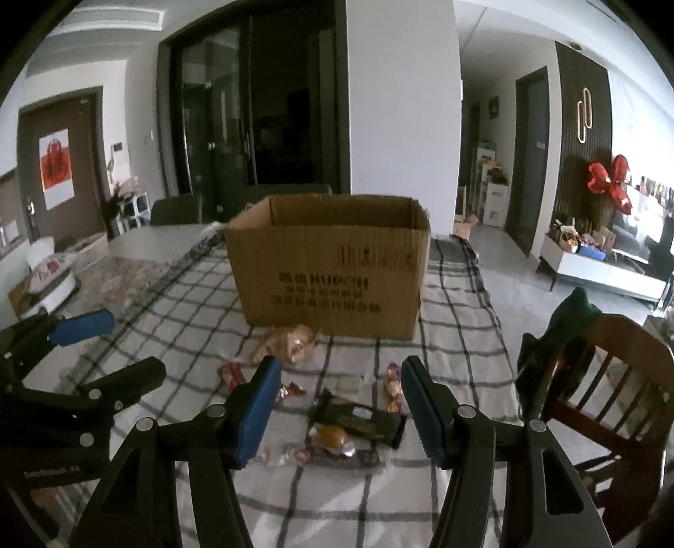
distance from camera to the spot at (418, 159) in mm? Just the number. 1193
How far off is the spot at (376, 366) from whoever took this picture in mm? Just the number. 289
Which object, the spot at (155, 251) or the spot at (363, 171), has more distance to the camera? spot at (363, 171)
the depth at the spot at (311, 309) in mm? Just the number. 312
Depth estimate for the spot at (327, 363), please. Use mm. Just the number. 293
Tell me the distance from the camera to the spot at (257, 306). Use mm. Just the number. 326
The spot at (155, 251) and the spot at (418, 159): distance in mm? Just the number. 1249
